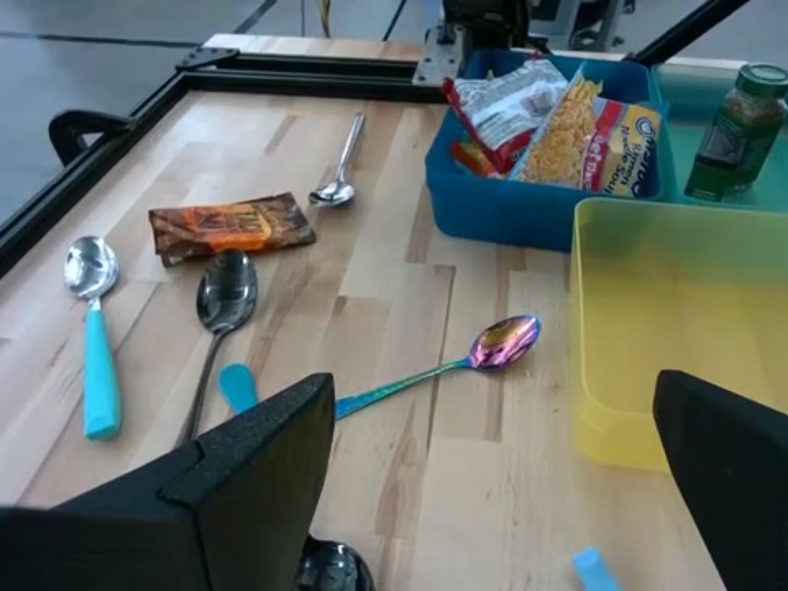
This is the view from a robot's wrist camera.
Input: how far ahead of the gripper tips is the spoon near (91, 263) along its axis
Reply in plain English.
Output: Depth-wise, along the approach, the spoon near (91, 263) lies in front of the fingers by 29.8 centimetres.
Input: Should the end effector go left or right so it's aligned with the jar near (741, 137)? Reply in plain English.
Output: Relative to my fingers, the jar near (741, 137) is on my right.
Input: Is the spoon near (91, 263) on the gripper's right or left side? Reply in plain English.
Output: The spoon near (91, 263) lies to the gripper's left.
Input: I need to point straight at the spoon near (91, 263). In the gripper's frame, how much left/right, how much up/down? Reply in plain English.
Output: The in-plane displacement from the gripper axis to the spoon near (91, 263) amounts to 28.9 centimetres left and 5.7 centimetres down.
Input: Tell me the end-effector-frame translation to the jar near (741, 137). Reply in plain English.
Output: The TCP reaches the jar near (741, 137) after a tool-frame translation of 23.5 centimetres right, 3.3 centimetres up and 36.9 centimetres forward.
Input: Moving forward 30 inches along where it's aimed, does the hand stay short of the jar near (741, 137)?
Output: no
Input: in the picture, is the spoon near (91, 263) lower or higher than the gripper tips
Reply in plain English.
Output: In the picture, the spoon near (91, 263) appears higher than the gripper tips.
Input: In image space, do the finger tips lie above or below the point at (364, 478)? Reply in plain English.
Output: In the image, the finger tips are above the point at (364, 478).
